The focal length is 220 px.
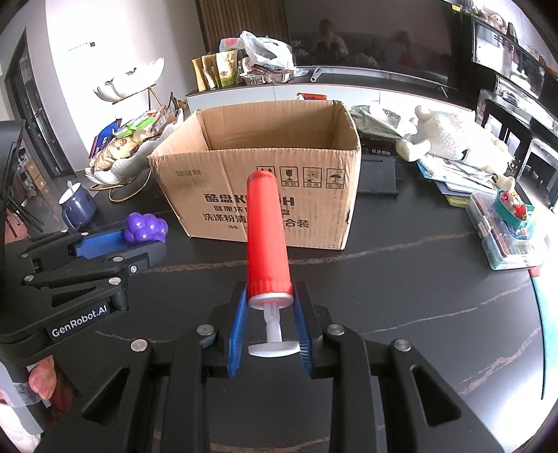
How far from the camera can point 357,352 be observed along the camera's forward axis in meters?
0.062

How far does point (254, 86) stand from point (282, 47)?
35.6 cm

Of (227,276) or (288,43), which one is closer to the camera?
(227,276)

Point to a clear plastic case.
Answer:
[507,235]

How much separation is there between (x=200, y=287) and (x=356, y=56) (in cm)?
160.2

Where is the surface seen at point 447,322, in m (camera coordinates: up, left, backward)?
(-0.117, -0.209, -0.194)

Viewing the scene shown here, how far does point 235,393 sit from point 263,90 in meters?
1.445

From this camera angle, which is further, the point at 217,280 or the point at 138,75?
the point at 138,75

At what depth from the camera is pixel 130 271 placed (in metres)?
0.116

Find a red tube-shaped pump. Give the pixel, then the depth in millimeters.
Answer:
(267, 231), 131 millimeters

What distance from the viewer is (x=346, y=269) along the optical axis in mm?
268

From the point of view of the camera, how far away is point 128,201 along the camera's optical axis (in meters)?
0.429

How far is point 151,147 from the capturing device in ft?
1.174

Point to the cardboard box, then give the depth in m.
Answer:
(228,180), 0.223 m

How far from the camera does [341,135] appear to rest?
10.15 inches

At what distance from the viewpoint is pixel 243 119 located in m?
0.306

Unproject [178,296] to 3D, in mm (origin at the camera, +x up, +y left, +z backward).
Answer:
(-94, 132, -263)

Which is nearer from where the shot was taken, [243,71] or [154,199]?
[154,199]

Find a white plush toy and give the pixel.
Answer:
[453,137]

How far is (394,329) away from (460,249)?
7.05 inches

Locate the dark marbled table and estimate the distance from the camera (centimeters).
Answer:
(402, 281), 24.4 centimeters

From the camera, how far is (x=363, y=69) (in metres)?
1.154
